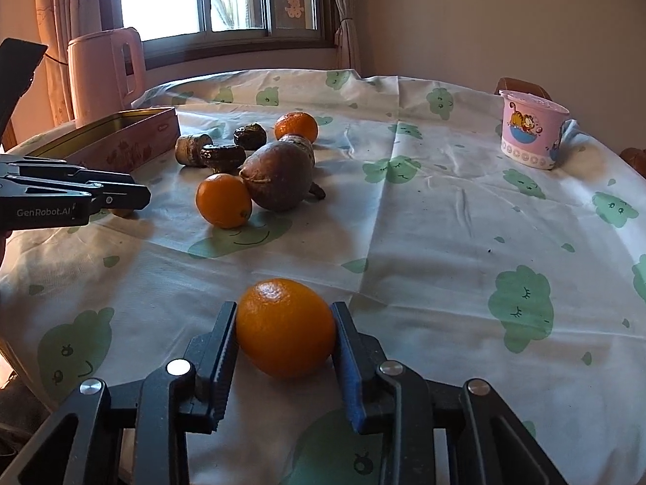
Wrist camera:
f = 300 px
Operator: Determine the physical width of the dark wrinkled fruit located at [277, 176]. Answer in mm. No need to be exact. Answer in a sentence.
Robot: Side to side, the width of the dark wrinkled fruit located at [277, 176] is about 44 mm.
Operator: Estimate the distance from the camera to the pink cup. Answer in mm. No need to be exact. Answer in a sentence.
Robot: From where the picture was taken, the pink cup is about 266 mm away.
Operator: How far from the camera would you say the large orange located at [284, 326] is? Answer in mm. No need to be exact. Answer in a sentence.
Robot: The z-distance from the camera to the large orange located at [284, 326] is 94 mm.
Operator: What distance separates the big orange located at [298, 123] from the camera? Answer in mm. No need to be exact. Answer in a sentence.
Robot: The distance between the lens and the big orange located at [298, 123] is 291 mm.
